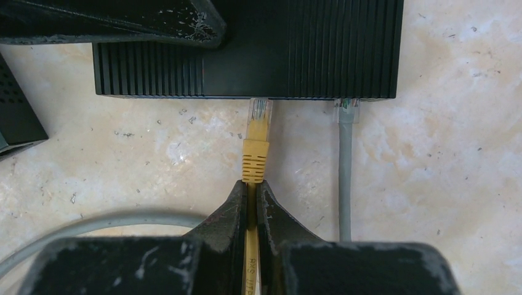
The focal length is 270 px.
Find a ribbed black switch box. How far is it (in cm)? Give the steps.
Pixel: (307, 49)
Edges: (93, 50), (399, 50)
Size in pixels = 399 − 93 = 306 px
True size ≈ 13.9 cm
Distance = focal length × true size ÷ size in pixels = 270 × 13.9 ÷ 306 = 12.3 cm
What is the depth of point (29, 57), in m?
0.147
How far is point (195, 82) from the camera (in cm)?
12.3
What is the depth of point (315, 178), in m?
0.155
